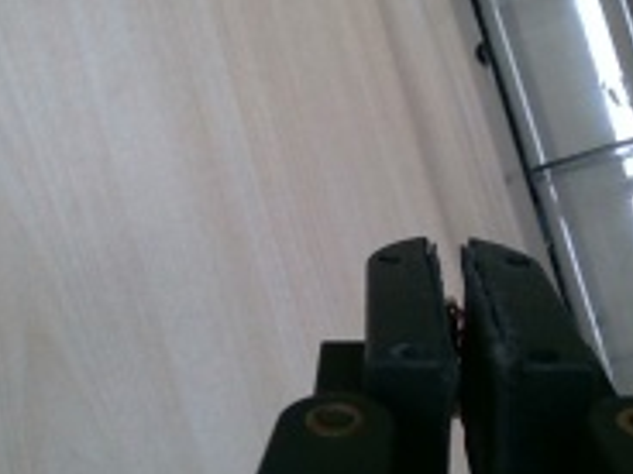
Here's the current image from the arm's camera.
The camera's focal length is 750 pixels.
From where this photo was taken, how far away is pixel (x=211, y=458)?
223 millimeters

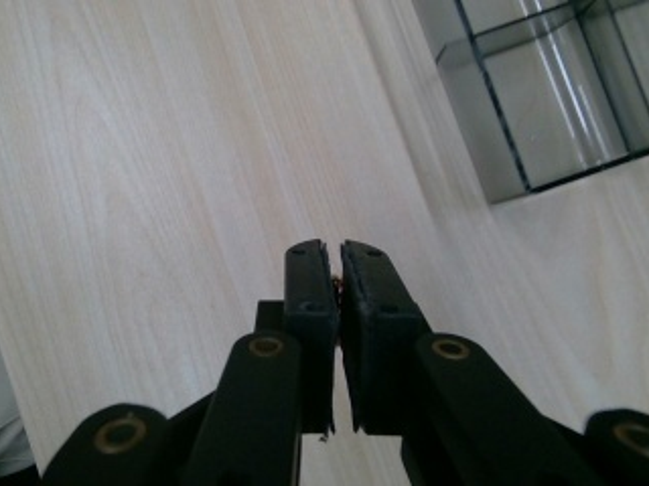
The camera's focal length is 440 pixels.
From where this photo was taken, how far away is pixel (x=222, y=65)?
187 millimeters

